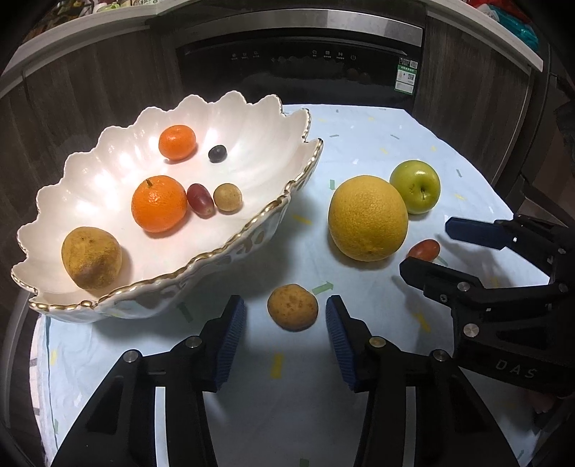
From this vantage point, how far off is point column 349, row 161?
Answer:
22.5 cm
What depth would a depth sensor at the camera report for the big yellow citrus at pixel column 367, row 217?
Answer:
11.6 cm
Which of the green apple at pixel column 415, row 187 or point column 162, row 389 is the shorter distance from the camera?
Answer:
point column 162, row 389
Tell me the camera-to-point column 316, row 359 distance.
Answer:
10.8 cm
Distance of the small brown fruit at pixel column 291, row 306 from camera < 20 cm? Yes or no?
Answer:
yes
